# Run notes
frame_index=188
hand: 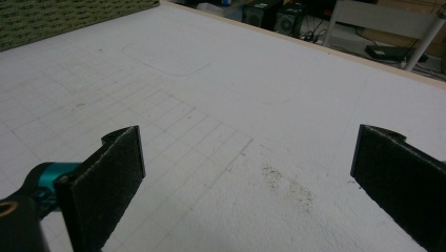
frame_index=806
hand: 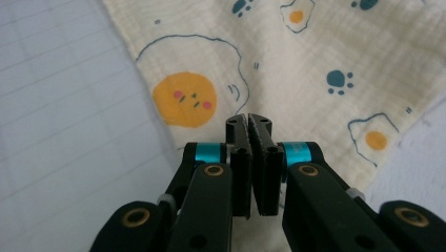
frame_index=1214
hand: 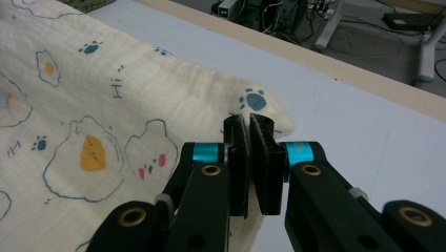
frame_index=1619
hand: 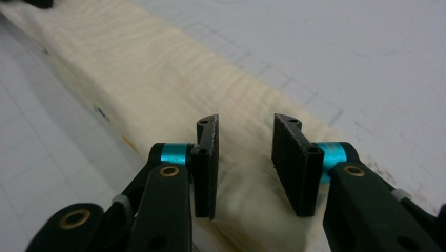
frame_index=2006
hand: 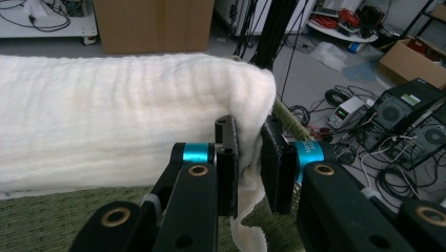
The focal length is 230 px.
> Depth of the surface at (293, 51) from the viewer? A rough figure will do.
Seen from the camera, the surface at (293, 51) lies at a depth of 210 cm.
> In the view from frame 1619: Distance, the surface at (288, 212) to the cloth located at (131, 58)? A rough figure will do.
The straight-line distance between the surface at (288, 212) and the cloth located at (131, 58) is 14 cm.
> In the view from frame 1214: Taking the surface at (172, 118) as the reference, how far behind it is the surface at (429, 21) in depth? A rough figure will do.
The depth offset of the surface at (429, 21) relative to the surface at (172, 118) is 146 cm.
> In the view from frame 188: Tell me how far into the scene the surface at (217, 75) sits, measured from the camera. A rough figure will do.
From where the picture was taken, the surface at (217, 75) is about 32 cm away.
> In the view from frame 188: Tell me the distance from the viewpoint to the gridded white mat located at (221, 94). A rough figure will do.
Seen from the camera, the gridded white mat located at (221, 94) lies at a depth of 29 cm.
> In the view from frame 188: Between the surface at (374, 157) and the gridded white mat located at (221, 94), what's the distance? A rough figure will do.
The straight-line distance between the surface at (374, 157) and the gridded white mat located at (221, 94) is 22 cm.
